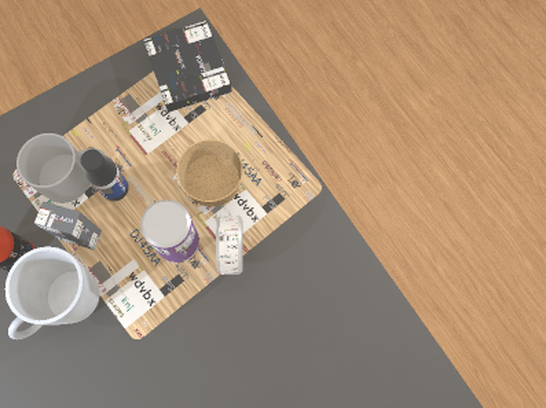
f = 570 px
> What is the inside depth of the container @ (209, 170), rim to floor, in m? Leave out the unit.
0.045
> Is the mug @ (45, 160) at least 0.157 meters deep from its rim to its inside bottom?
No.
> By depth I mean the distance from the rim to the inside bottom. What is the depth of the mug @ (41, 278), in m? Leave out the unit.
0.114
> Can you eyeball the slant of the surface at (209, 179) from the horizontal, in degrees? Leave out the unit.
0
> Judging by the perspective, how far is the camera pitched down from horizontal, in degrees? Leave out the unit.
74
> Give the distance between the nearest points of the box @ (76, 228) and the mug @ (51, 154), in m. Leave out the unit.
0.028
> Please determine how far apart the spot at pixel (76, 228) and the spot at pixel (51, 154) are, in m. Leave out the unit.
0.178
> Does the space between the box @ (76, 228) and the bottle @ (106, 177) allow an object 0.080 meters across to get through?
No.
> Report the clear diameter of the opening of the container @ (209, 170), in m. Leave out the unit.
0.095
